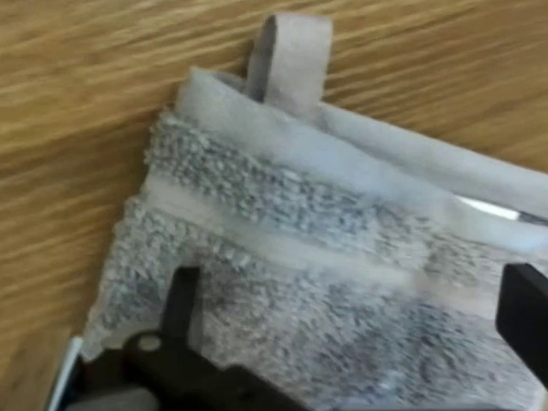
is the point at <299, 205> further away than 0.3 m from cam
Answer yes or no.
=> No
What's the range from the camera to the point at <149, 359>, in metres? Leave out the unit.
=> 0.107
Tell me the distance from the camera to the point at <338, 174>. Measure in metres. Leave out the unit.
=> 0.166
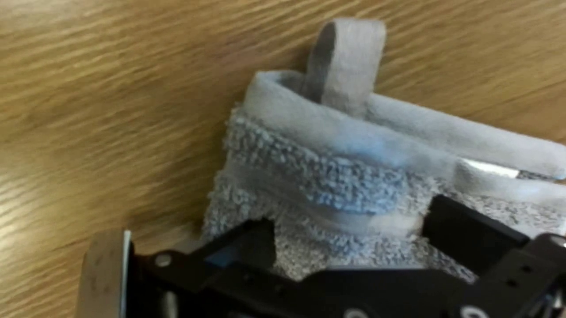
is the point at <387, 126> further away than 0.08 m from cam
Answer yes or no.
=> Yes
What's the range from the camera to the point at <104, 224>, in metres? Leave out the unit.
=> 0.129
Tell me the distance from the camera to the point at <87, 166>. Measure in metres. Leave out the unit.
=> 0.118
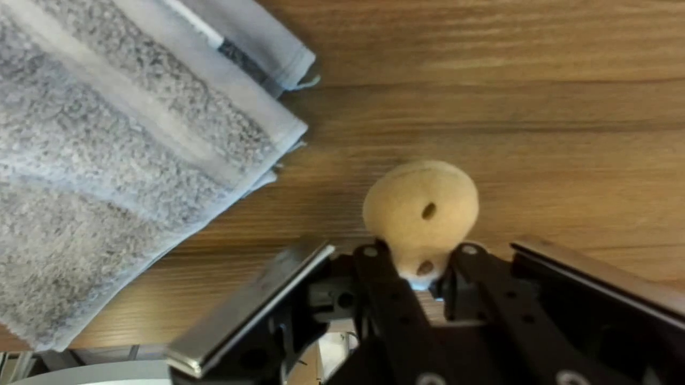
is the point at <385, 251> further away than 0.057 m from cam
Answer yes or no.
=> Yes
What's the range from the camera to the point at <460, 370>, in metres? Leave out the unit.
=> 0.080
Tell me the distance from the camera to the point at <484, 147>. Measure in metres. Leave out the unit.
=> 0.171
